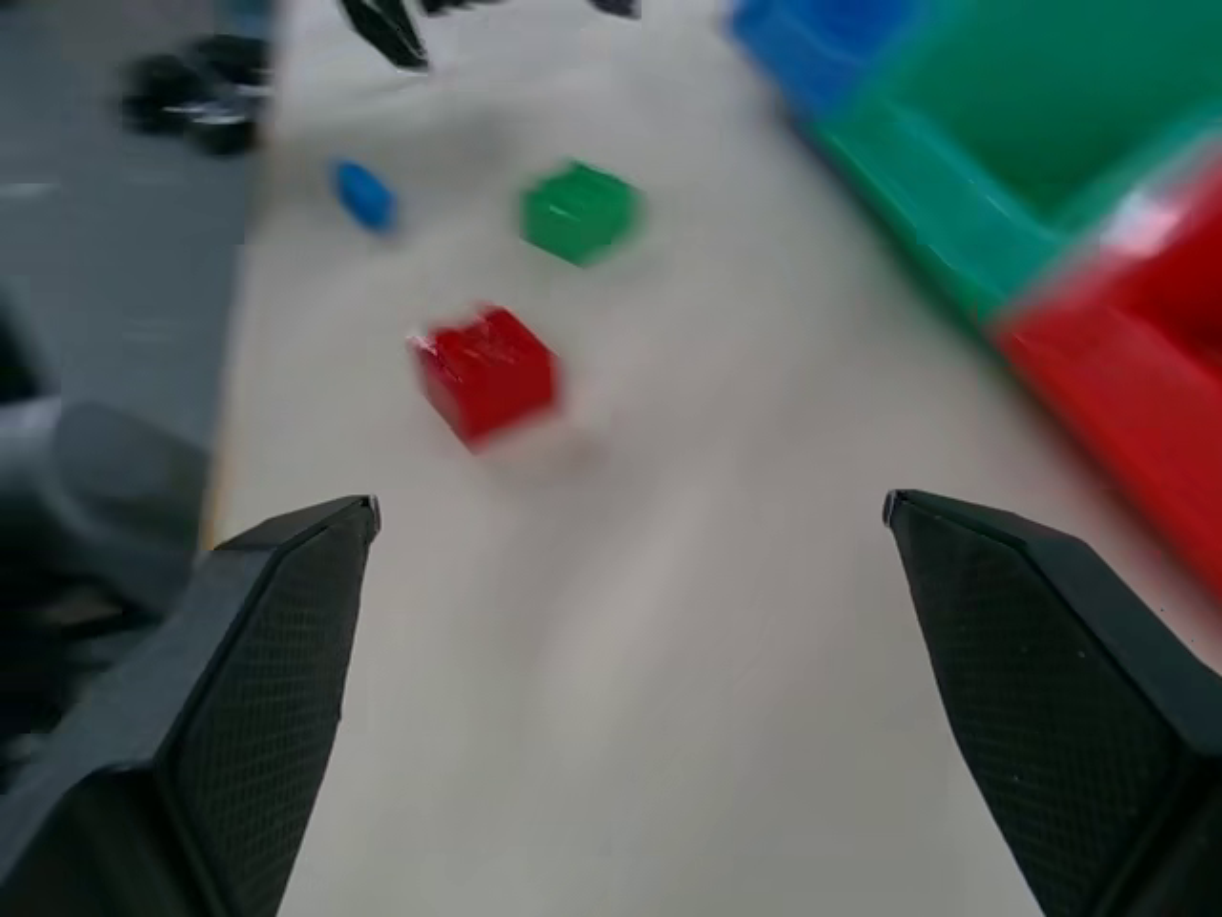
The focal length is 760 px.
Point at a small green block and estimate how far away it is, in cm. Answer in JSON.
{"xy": [579, 211], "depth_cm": 26.4}
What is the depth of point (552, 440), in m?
0.216
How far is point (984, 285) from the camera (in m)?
0.213
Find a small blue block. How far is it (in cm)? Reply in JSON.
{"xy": [367, 199], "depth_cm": 28.1}
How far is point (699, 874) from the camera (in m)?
0.137
